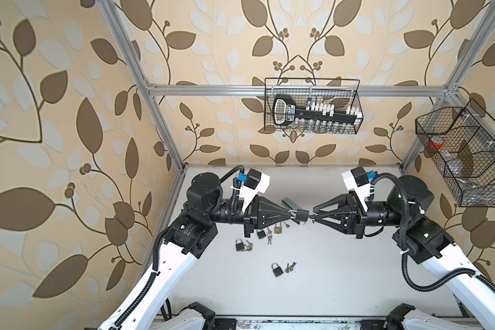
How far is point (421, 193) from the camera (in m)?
0.45
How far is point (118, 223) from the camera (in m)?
0.81
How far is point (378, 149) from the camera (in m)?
1.18
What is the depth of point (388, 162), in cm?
125.3
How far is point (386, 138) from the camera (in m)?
1.13
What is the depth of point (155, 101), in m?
0.99
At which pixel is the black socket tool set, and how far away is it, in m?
(285, 110), 0.858 m
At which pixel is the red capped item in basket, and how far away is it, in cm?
(435, 143), 89.8 cm
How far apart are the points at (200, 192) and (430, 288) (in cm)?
47.1
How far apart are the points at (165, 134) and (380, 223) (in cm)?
101.3
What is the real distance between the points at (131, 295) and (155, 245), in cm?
9.1
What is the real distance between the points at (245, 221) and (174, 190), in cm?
84.8
